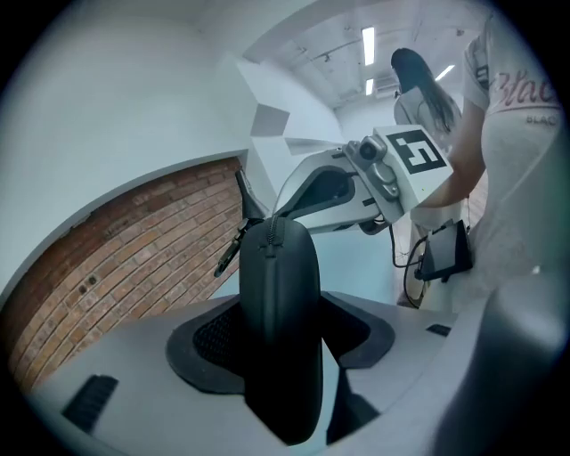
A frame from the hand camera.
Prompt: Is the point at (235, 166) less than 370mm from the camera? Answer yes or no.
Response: no

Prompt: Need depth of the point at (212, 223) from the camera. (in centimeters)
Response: 76.6cm

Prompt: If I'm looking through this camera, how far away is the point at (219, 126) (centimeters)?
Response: 74.1cm

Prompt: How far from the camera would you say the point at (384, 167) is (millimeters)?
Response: 105mm

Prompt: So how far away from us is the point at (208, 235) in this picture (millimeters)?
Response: 741mm

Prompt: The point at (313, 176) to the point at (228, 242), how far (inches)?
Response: 32.2in

